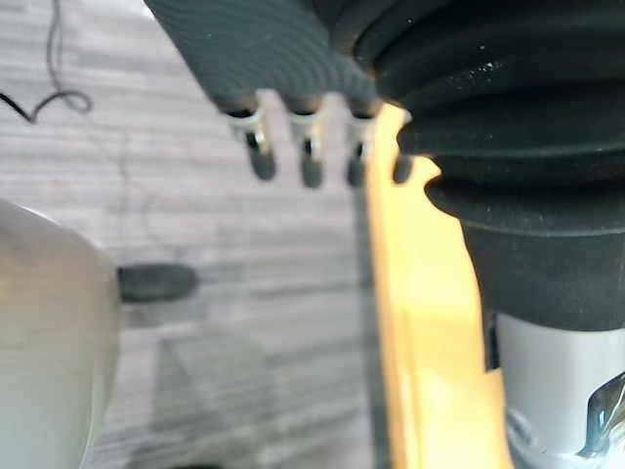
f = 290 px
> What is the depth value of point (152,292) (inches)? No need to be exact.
I'd estimate 18 in.
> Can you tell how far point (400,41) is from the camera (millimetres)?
I'd estimate 62 mm.
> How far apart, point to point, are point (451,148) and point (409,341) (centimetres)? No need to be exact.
Roughly 38 cm in a straight line.
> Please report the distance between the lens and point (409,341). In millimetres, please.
Around 395 mm.
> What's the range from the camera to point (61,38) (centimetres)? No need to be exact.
Around 48 cm.
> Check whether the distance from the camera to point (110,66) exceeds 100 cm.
no
